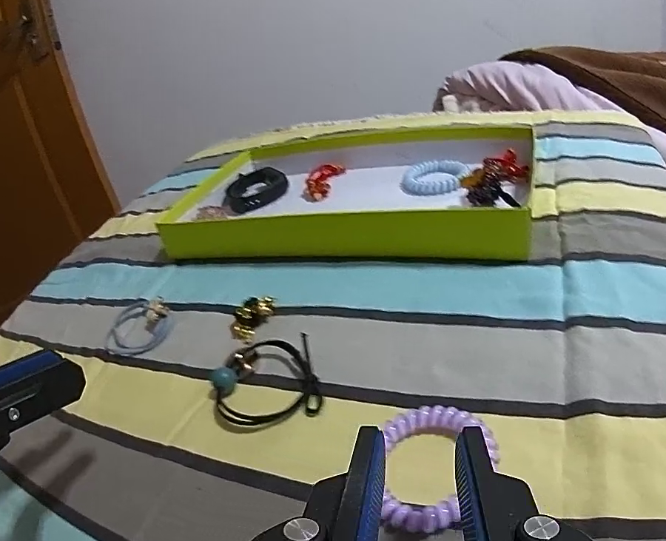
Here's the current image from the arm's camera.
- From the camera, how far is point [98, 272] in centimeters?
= 38.9
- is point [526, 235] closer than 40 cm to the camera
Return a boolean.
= true
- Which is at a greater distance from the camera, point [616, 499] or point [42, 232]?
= point [42, 232]
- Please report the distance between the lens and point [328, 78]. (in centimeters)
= 133.6
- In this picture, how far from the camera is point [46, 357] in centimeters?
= 19.2
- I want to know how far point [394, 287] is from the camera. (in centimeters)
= 25.2
